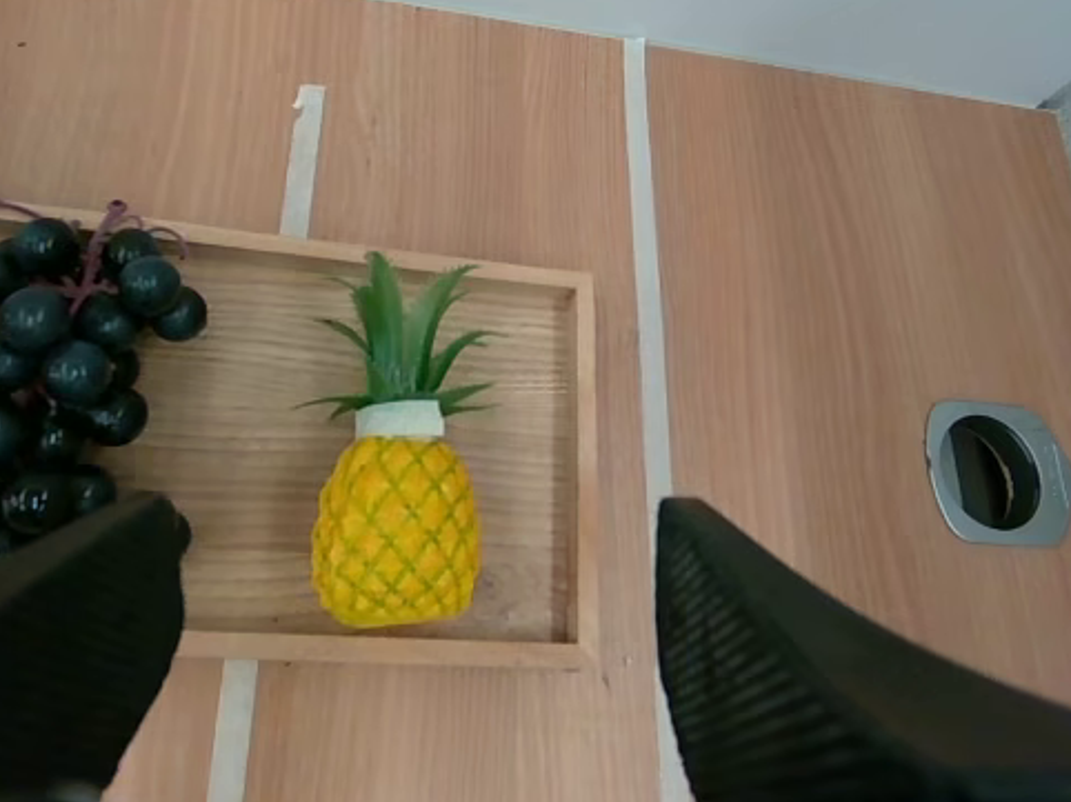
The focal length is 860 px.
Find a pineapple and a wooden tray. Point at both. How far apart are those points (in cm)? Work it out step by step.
Pineapple: pixel (398, 520), depth ≈ 27.9 cm
Wooden tray: pixel (245, 458), depth ≈ 33.1 cm
Offset across the image ≈ 6.7 cm
Depth offset = 33.1 - 27.9 = 5.2 cm
Distance = √(offset across the image² + depth offset²) = √(6.7² + 5.2²) = 8.5 cm
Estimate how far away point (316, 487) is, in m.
0.333
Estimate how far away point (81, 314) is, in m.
0.298
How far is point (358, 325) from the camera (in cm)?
36.2
